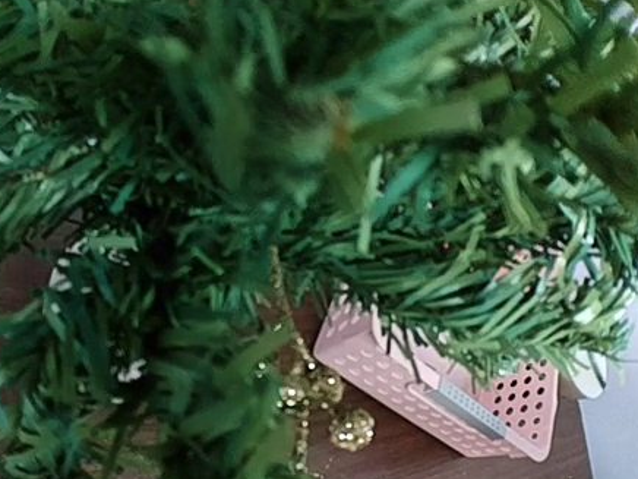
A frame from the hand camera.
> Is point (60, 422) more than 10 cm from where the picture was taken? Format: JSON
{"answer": false}
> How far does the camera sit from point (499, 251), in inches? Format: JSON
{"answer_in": 4.2}
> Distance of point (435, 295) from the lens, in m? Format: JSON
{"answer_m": 0.113}
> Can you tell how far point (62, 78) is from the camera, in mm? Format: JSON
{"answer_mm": 69}
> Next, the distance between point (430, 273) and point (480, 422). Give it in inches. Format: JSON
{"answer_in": 10.0}
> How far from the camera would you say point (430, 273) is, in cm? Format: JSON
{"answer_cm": 11.2}
